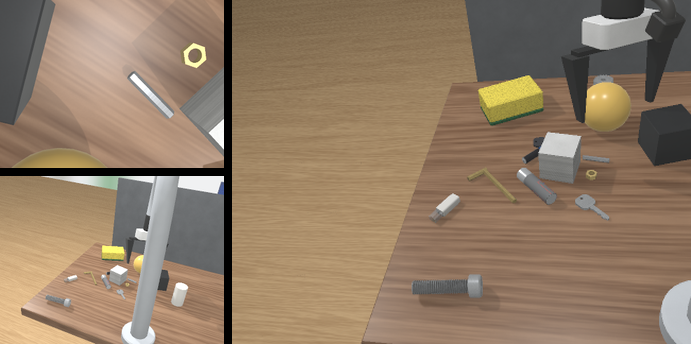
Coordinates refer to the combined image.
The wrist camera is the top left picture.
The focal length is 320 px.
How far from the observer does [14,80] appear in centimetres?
13.0

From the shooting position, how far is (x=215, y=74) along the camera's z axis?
0.645 feet

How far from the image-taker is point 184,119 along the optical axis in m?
0.200

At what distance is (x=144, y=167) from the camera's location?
0.203 metres

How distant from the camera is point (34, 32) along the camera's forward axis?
0.127 meters

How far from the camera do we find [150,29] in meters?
0.187

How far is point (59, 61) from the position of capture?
0.185m

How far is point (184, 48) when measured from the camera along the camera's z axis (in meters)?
0.187
